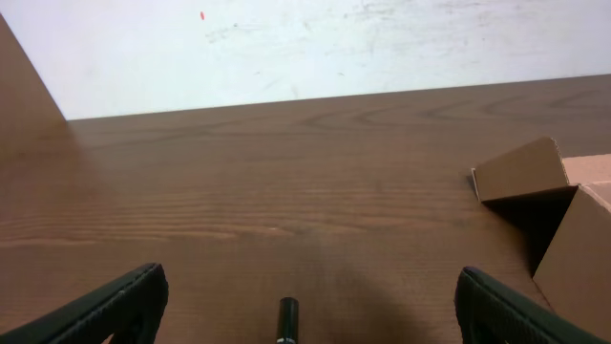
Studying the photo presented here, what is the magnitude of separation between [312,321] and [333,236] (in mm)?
91

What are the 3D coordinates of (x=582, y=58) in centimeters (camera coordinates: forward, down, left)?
(52.6, -19.5, -47.0)

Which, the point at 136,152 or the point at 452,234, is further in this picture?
the point at 136,152

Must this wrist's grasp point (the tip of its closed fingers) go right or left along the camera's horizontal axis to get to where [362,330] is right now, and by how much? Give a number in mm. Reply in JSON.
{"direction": "right", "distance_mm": 42}

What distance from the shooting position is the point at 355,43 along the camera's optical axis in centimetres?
52.6

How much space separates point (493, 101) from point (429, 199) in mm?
287

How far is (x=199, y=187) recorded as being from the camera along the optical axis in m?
0.407

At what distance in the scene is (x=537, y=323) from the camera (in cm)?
6.3

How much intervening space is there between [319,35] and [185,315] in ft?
1.494

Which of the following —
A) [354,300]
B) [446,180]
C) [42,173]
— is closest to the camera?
[354,300]

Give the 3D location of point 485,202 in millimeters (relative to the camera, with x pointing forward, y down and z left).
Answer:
(322, 31, -185)

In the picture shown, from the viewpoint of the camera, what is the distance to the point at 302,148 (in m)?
0.458

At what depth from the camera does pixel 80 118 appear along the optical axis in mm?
645

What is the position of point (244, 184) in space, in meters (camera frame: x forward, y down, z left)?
(0.400, 0.016, 0.082)

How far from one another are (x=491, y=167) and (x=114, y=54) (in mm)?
628

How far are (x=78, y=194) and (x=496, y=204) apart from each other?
0.527 meters

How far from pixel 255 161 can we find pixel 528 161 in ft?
1.048

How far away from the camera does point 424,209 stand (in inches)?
13.07

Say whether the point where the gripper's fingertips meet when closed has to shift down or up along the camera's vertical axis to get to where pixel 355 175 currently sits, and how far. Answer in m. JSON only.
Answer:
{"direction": "up", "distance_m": 0.030}

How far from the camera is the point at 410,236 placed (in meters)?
0.305

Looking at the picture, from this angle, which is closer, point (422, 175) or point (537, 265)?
point (537, 265)

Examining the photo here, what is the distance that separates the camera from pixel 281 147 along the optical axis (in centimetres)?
46.7

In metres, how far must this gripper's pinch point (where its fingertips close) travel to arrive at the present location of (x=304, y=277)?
0.194

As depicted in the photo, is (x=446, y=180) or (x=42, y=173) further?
(x=42, y=173)

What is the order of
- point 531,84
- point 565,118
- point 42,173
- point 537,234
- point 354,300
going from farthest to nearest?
point 531,84
point 42,173
point 565,118
point 537,234
point 354,300

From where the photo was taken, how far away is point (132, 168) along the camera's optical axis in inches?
18.26

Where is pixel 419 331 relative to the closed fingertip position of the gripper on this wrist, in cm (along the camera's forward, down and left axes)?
(13.5, 8.5, -8.4)
